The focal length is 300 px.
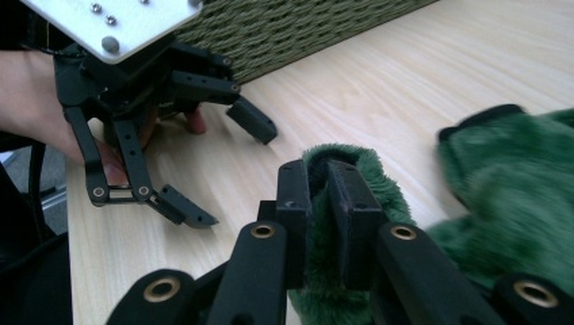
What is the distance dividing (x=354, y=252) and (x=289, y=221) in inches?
0.74

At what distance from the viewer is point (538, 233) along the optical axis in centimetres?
12.1

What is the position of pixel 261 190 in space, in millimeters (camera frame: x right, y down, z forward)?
(-18, 20, 216)

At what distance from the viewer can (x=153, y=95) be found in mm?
195

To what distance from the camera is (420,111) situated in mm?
240

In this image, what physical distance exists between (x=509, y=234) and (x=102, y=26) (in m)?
0.20

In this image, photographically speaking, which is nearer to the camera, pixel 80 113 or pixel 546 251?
pixel 546 251

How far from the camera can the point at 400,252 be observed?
62mm

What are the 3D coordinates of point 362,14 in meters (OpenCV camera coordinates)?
(0.080, -0.158, 0.312)

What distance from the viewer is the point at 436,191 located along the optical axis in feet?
0.63

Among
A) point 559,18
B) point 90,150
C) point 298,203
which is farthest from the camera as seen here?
point 559,18

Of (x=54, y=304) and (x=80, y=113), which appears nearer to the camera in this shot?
(x=80, y=113)

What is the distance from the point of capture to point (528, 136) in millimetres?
159

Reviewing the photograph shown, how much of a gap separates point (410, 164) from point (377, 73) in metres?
0.11

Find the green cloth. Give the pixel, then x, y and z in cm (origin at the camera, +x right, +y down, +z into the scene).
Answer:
[502, 197], at (9.9, 1.6, 13.4)

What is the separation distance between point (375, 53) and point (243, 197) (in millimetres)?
202

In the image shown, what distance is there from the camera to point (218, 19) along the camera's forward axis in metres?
0.25

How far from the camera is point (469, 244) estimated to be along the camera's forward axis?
0.409 feet
